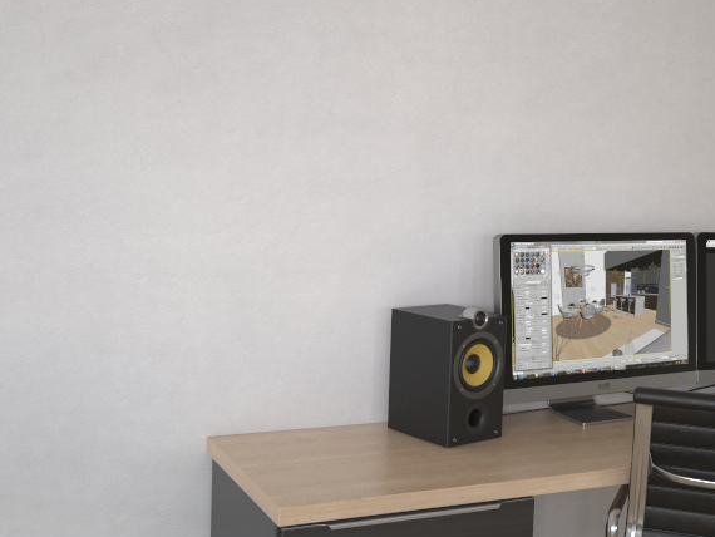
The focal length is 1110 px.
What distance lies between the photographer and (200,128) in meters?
2.81

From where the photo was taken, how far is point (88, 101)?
8.86 feet

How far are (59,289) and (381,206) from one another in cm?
85

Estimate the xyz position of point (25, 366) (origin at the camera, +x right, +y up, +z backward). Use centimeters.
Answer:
(-78, -23, -272)

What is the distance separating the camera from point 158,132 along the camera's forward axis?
277 centimetres

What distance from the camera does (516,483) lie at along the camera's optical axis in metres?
2.58

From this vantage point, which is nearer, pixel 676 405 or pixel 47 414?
pixel 676 405

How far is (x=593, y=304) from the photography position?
3.13m

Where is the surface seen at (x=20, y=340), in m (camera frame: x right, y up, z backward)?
(-0.79, -0.17, -2.71)

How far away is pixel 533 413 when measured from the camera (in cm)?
323

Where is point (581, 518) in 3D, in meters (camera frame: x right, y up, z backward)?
(0.69, -0.77, -3.38)

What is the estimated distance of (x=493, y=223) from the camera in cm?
315

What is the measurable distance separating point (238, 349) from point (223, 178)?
44cm

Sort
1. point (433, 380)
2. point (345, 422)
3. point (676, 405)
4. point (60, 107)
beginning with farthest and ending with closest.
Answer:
1. point (345, 422)
2. point (433, 380)
3. point (60, 107)
4. point (676, 405)

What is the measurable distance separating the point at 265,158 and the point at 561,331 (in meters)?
0.95

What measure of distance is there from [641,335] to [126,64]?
1624mm

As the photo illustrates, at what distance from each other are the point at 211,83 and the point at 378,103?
453mm

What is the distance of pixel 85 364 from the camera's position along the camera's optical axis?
2.78 m

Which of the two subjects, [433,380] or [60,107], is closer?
[60,107]

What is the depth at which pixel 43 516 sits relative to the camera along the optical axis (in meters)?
2.78

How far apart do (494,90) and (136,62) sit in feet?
3.26

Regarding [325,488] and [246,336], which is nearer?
[325,488]

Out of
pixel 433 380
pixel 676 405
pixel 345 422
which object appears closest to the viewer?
pixel 676 405
